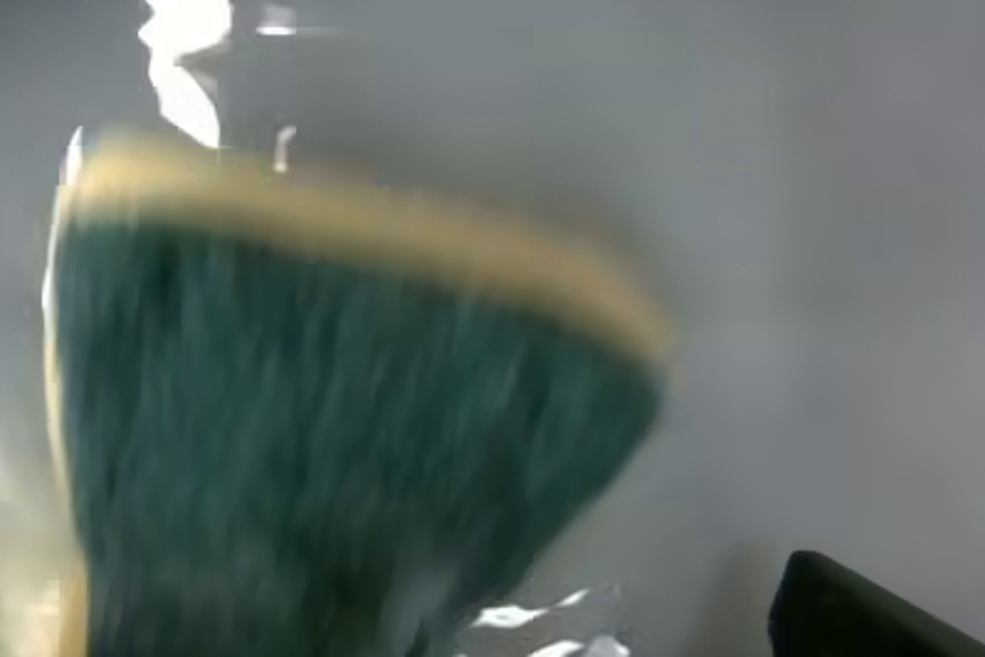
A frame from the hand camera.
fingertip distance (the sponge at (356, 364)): 1.2 inches
